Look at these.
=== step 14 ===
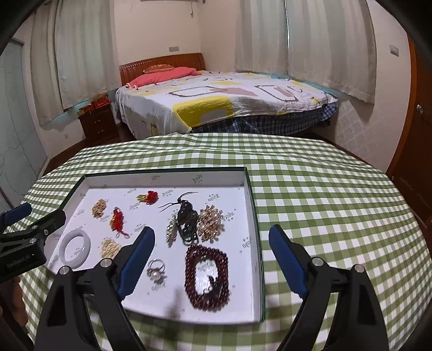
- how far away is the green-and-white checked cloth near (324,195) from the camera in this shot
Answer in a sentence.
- The depth is 24 cm.
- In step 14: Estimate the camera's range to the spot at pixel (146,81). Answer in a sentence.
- It's roughly 158 cm from the lens.
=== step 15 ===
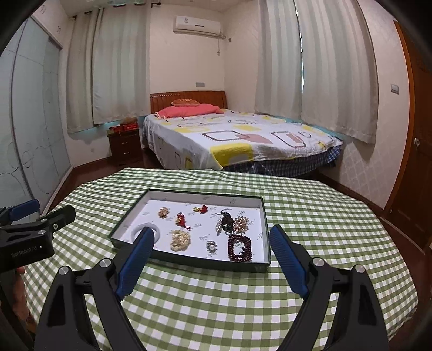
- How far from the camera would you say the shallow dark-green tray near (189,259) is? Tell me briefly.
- About 27 cm.
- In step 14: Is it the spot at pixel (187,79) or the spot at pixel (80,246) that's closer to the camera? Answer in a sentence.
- I'd say the spot at pixel (80,246).
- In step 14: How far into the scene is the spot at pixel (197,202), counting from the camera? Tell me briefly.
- Roughly 25 cm.
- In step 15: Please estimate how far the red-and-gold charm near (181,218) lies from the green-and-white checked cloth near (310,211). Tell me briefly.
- roughly 36 cm
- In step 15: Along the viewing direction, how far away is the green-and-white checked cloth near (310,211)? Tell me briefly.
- Approximately 41 cm.
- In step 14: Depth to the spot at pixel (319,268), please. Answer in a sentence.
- I'd say 6 cm.
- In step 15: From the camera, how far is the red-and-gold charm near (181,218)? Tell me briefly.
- 39 cm.
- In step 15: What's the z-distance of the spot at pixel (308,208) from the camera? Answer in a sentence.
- The spot at pixel (308,208) sits about 42 cm away.
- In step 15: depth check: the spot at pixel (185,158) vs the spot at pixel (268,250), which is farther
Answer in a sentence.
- The spot at pixel (185,158) is further.
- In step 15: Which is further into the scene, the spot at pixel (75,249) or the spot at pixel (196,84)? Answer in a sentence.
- The spot at pixel (196,84) is the more distant one.
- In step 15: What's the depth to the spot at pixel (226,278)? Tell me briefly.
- About 26 cm.
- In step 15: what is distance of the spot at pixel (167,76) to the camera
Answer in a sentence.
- It's roughly 220 cm from the lens.
